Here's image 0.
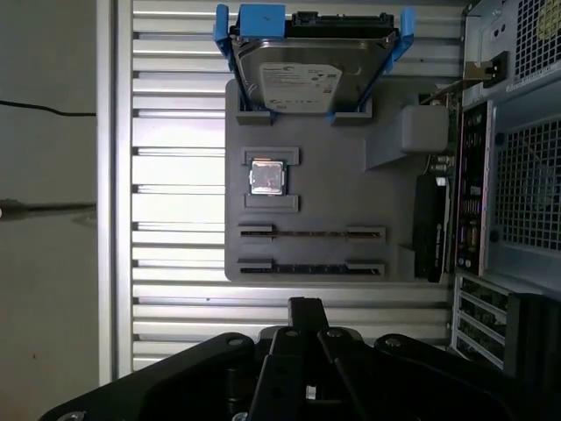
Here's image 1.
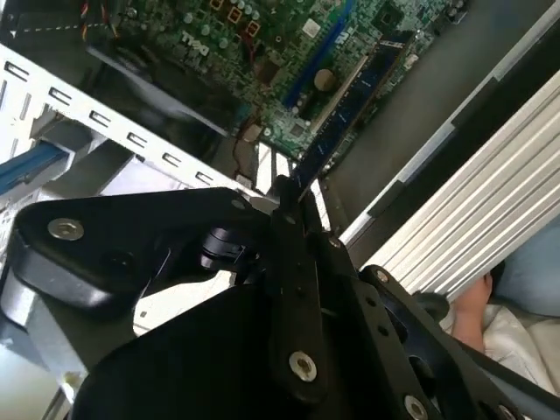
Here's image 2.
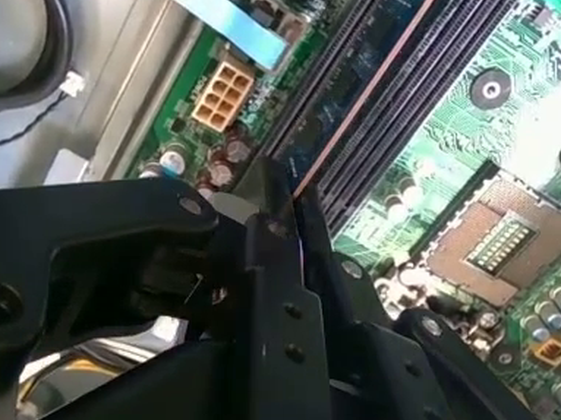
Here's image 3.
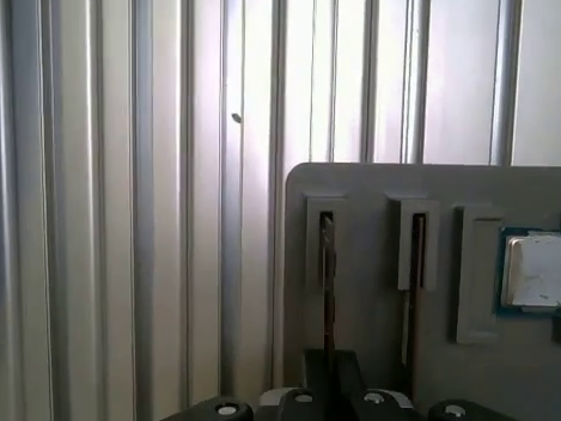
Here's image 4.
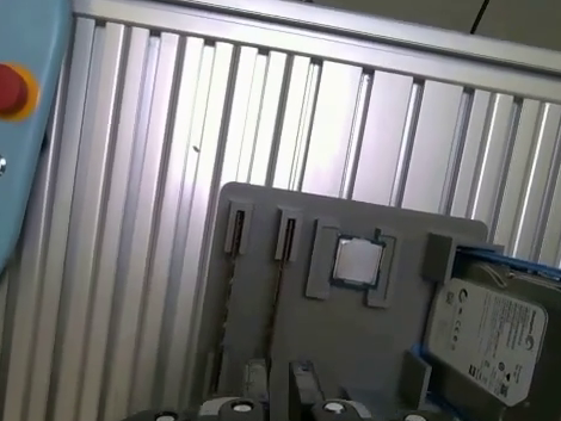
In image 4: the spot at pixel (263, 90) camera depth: 354 mm
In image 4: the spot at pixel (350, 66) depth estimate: 361 mm
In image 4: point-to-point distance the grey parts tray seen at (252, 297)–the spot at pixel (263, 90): 153 mm
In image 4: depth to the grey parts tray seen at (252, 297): 350 mm
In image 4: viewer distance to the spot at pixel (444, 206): 376 mm
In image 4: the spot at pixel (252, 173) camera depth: 354 mm
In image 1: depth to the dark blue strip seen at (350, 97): 140 mm
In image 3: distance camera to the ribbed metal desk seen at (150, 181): 213 mm
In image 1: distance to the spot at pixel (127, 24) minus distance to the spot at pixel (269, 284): 224 mm
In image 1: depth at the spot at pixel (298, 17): 308 mm
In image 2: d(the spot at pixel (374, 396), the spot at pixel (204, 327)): 35 mm
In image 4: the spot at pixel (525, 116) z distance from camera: 379 mm
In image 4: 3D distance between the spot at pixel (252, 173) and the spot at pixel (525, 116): 213 mm
